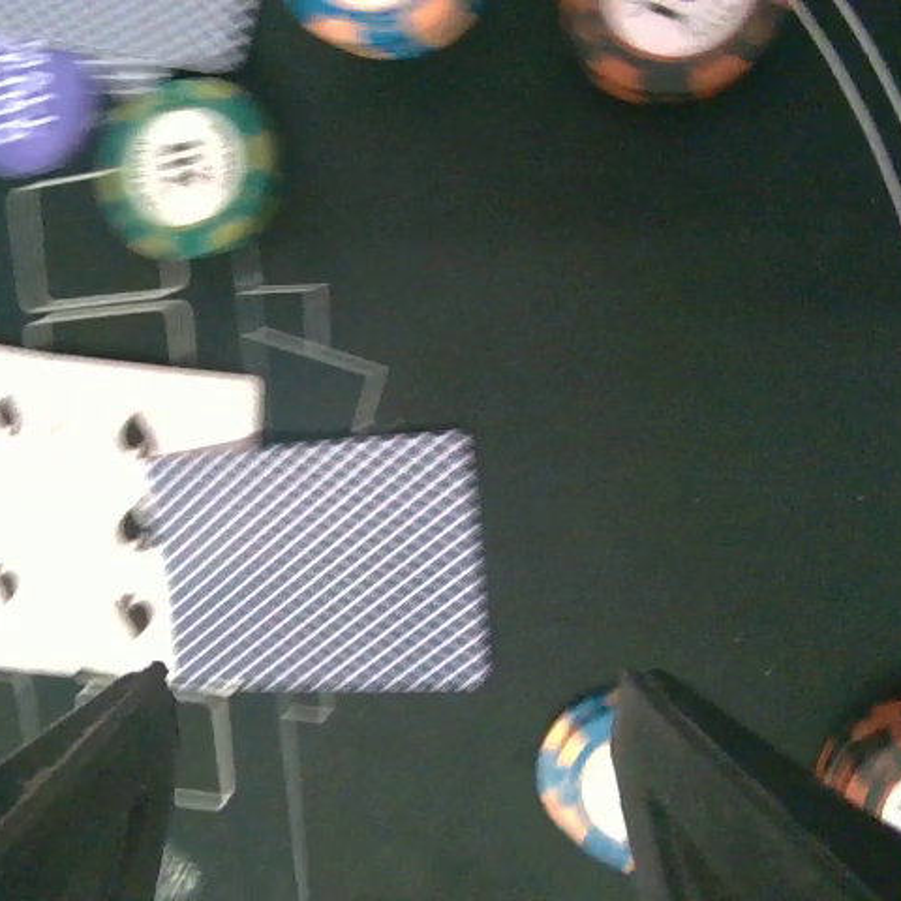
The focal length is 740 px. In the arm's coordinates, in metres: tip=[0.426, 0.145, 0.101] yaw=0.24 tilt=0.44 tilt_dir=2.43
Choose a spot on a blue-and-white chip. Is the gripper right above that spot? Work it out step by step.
Blue-and-white chip: pixel (575, 768)
Spot straight below the gripper: (485, 557)
Error right in the picture ≈ 0.021 m
Error up in the picture ≈ -0.047 m
Picture right, in the arm's axes = (cos(yaw), sin(yaw)) = (cos(0.24), sin(0.24)) = (0.971, 0.238)
Picture up, in the arm's axes = (-sin(yaw), cos(yaw)) = (-0.238, 0.971)
Move = error right × picture right + error up × picture up = 0.021 × (0.971, 0.238) + (-0.047) × (-0.238, 0.971) = (0.032, -0.041) m
Goal = tip + move = (0.426, 0.145) + (0.032, -0.041) = (0.458, 0.104) m
Length of the move = √(0.032² + (-0.041)²) = 0.052 m
Lined up (within 0.02 m)? 0.052 ≥ 0.02, so no
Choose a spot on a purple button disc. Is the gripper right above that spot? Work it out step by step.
Purple button disc: pixel (15, 104)
Spot straight below the gripper: (485, 557)
Error right in the picture ≈ -0.123 m
Error up in the picture ≈ 0.116 m
Picture right, in the arm's axes = (cos(yaw), sin(yaw)) = (cos(0.24), sin(0.24)) = (0.971, 0.238)
Picture up, in the arm's axes = (-sin(yaw), cos(yaw)) = (-0.238, 0.971)
Move = error right × picture right + error up × picture up = -0.123 × (0.971, 0.238) + 0.116 × (-0.238, 0.971) = (-0.147, 0.083) m
Goal = tip + move = (0.426, 0.145) + (-0.147, 0.083) = (0.279, 0.228) m
Length of the move = √((-0.147)² + 0.083²) = 0.169 m
Lined up (within 0.02 m)? 0.169 ≥ 0.02, so no
